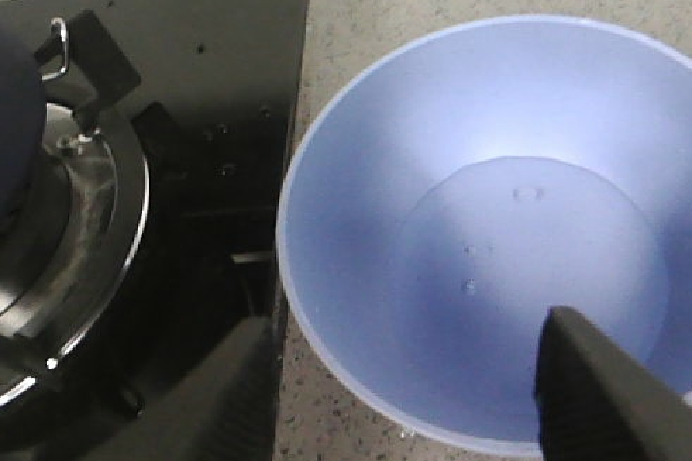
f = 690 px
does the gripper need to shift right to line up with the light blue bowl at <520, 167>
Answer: yep
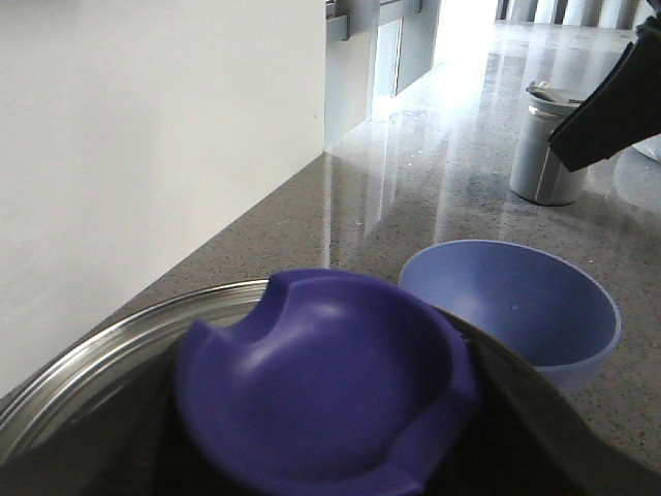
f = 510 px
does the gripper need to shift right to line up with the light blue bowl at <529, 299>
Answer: yep
